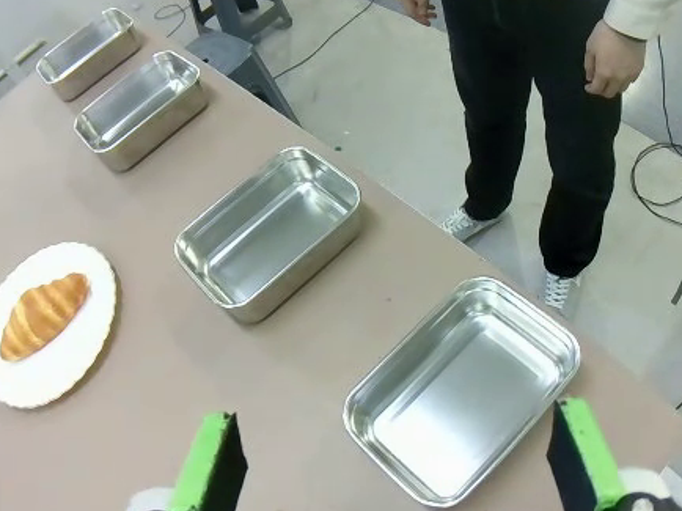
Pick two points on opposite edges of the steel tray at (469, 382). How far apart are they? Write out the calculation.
True span ≈ 19.1 cm
Edges: (383, 468), (540, 312)
Apparent span = √((540 - 383)² + (468 - 312)²) = 221 px
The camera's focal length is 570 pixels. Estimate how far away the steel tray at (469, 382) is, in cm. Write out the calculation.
Depth = focal length · true span / apparent span = 570 · 19.1 / 221 = 49.3 cm
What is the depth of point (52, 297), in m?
0.606
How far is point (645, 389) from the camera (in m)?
0.469
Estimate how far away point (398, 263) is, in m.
0.580
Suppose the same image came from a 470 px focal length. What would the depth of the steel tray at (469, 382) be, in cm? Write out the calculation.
Depth = focal length · true span / apparent span = 470 · 19.1 / 221 = 40.6 cm
